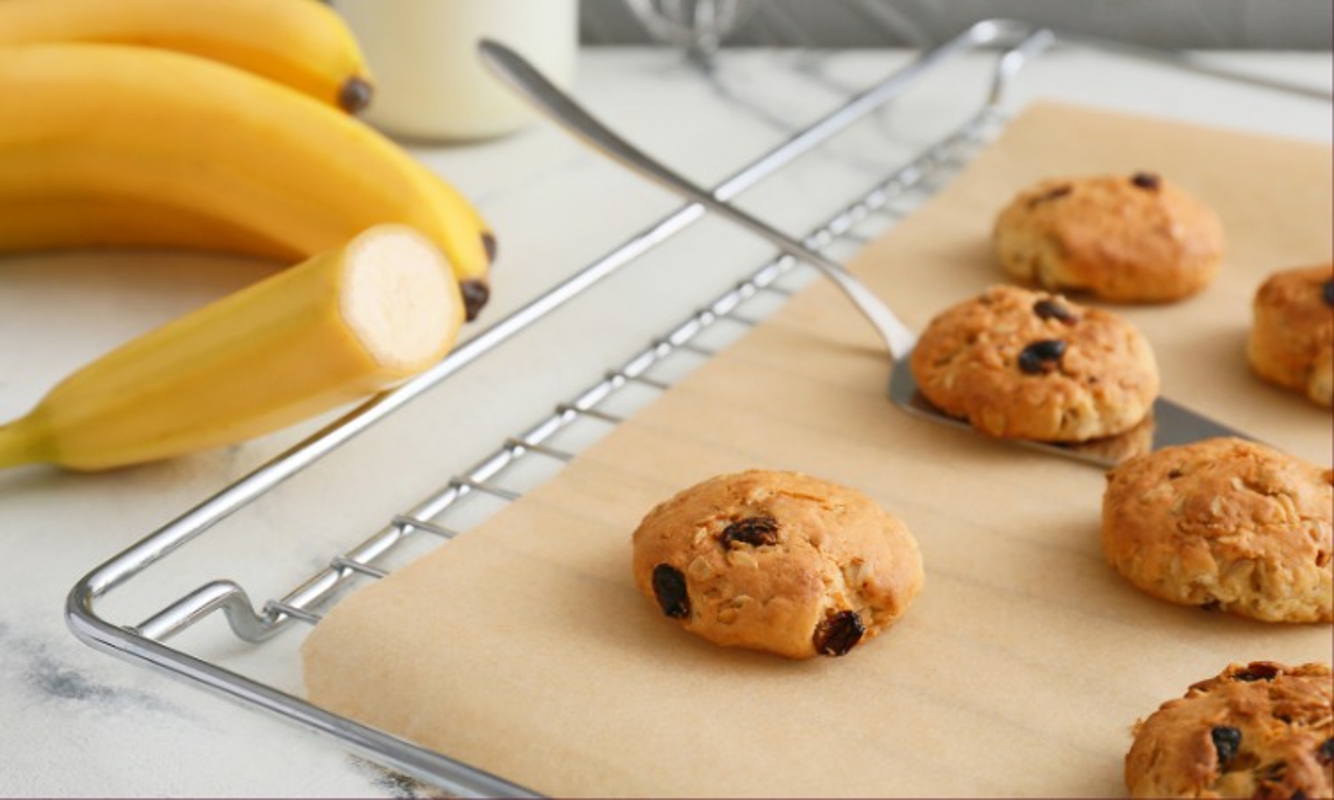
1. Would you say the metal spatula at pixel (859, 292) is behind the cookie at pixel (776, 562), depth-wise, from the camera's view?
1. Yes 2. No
1
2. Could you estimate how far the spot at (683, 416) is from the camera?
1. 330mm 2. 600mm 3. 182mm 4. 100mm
2
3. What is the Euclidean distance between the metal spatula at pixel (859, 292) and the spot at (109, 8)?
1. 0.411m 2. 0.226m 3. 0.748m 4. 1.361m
2
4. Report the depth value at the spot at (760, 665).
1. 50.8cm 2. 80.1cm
1
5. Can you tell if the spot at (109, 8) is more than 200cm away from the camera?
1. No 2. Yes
1
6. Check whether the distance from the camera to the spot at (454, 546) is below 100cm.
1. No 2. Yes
2
